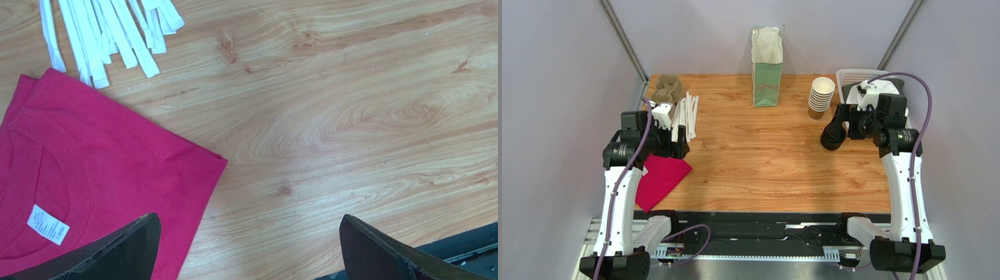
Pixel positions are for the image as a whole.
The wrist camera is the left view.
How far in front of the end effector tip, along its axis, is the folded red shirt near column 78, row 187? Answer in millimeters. 126 millimeters
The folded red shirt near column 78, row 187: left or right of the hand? left
